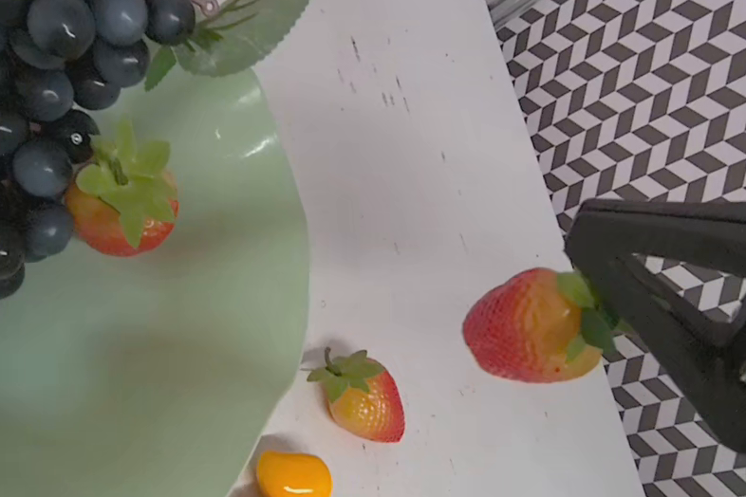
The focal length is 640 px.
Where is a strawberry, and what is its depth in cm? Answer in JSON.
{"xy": [360, 386], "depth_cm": 31.8}
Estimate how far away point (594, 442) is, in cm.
56.7
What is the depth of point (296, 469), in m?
0.28
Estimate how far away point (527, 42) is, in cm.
77.7
